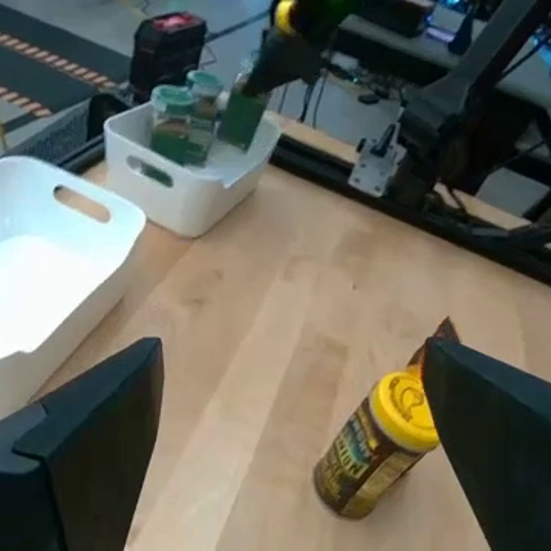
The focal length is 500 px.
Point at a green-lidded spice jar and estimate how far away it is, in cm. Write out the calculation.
Position in the image: (204, 83)
Endpoints: (204, 70), (206, 159)
Size in pixels = sqrt((206 - 204)**2 + (159 - 70)**2) = 89 px
Actual size ~ 10.9 cm
Distance = focal length * actual size / size in pixels = 500 * 10.9 / 89 = 61.2 cm
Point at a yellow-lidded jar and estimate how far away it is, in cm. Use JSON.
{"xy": [387, 435], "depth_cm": 28.9}
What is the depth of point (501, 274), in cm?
65.6
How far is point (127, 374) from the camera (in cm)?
8.5
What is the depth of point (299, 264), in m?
0.554
